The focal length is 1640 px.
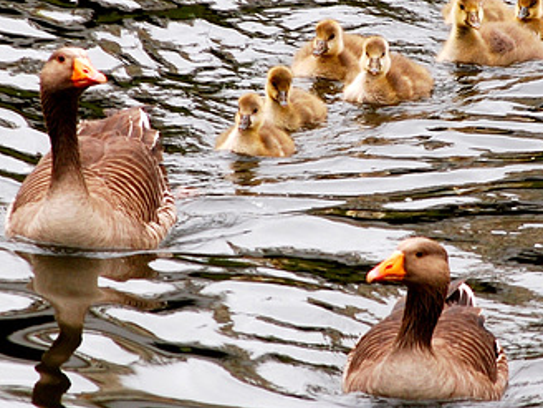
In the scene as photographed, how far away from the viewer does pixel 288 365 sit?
349 inches

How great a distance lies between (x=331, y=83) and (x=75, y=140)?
4537 mm

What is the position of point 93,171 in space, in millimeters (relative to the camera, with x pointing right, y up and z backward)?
(-1231, 223, -11392)

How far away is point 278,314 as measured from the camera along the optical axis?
30.9 feet

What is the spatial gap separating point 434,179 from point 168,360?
11.8 feet

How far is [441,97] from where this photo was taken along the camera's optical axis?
14.2 m

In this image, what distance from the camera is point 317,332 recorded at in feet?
30.6

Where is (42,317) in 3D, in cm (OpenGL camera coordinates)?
(-131, -65, -940)

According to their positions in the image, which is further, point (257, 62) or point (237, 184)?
point (257, 62)

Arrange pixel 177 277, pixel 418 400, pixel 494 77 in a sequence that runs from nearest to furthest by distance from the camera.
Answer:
1. pixel 418 400
2. pixel 177 277
3. pixel 494 77

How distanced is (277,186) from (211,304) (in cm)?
254

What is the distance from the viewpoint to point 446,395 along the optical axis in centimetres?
853

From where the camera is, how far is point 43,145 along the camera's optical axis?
41.1ft

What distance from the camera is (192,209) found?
1180cm

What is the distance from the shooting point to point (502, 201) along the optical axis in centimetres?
1128

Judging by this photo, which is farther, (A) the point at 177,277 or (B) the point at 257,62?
(B) the point at 257,62

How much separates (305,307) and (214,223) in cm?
202

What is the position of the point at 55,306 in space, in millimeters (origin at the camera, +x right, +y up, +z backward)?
(-1265, -596, -9646)

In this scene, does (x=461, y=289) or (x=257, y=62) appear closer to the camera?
(x=461, y=289)

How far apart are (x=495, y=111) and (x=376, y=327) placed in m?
4.96

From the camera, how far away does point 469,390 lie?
28.1ft

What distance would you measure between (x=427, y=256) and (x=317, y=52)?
6.24 m

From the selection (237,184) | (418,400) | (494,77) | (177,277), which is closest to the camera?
(418,400)
